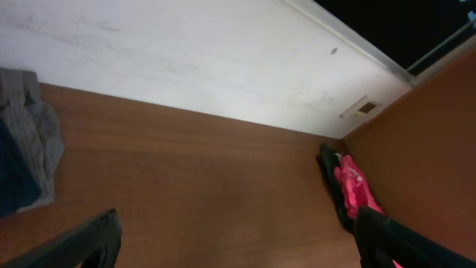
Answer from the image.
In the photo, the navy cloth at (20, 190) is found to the left of the gripper.
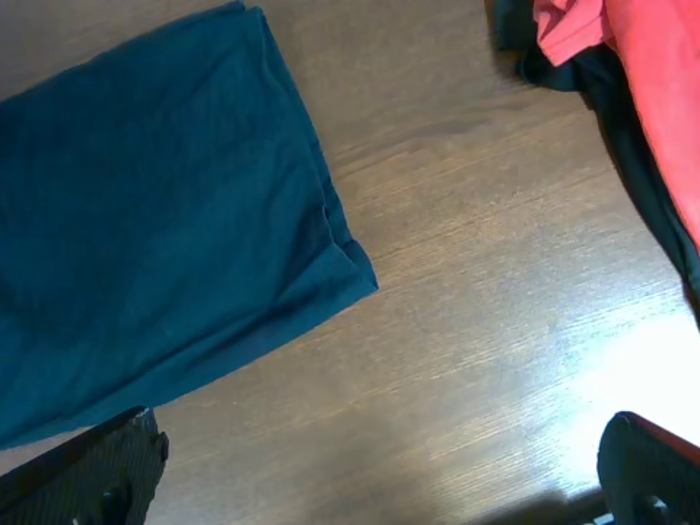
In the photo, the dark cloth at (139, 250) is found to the left of the gripper.
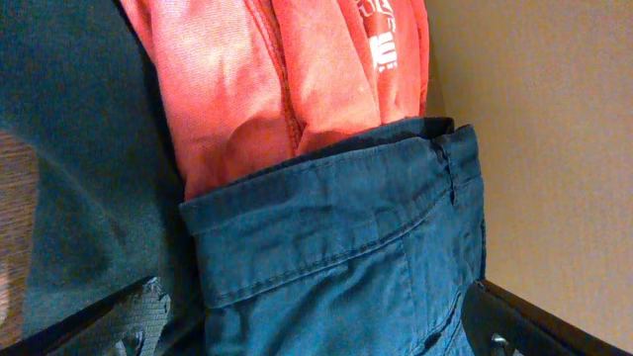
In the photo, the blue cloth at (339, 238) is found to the right of the gripper.
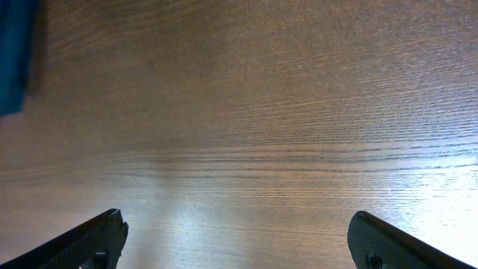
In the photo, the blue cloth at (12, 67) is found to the left of the gripper.
